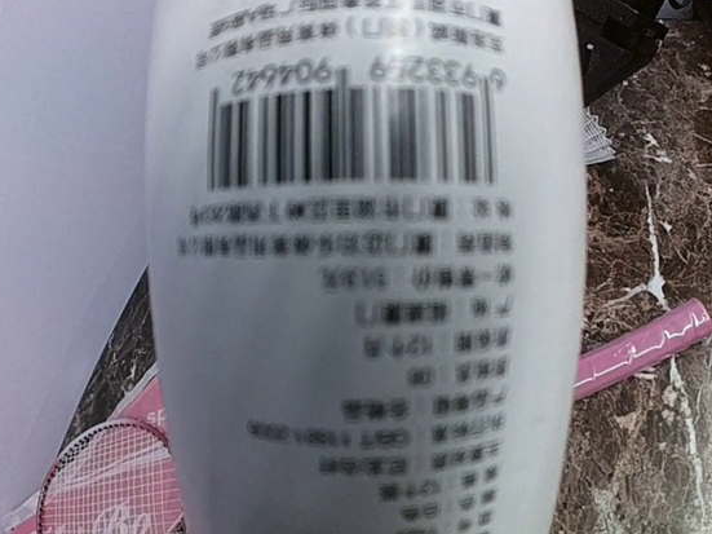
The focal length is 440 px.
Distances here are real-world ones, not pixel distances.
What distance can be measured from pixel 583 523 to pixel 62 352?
59.8 centimetres

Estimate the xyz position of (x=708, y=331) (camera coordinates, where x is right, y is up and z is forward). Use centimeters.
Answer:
(23.0, -4.1, 22.3)

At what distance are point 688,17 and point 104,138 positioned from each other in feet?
2.664

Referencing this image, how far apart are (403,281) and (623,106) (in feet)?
1.507

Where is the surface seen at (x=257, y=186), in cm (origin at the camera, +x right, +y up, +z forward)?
(-1.0, 0.8, 4.5)

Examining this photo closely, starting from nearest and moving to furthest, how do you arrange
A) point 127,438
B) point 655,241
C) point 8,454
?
point 655,241 < point 127,438 < point 8,454

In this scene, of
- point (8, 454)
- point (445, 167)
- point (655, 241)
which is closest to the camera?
point (445, 167)

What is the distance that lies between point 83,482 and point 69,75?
1.654 feet

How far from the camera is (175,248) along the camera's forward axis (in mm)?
51

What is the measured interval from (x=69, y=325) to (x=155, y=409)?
222 millimetres

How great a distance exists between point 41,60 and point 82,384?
43.7 centimetres

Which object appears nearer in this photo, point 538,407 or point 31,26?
point 538,407

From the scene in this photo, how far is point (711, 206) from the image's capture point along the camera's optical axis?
28.2 cm

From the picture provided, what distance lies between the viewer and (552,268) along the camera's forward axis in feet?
0.162

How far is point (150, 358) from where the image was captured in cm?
46.5

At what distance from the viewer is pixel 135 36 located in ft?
1.776

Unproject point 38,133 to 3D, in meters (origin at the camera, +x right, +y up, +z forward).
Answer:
(-0.401, 0.170, 0.444)

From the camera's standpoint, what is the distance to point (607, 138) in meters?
0.365

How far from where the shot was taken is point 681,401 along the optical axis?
0.226 m

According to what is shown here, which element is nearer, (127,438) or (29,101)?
(127,438)

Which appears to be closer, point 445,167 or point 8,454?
point 445,167

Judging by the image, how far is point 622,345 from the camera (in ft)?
0.810

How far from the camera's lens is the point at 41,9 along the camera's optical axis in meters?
0.412
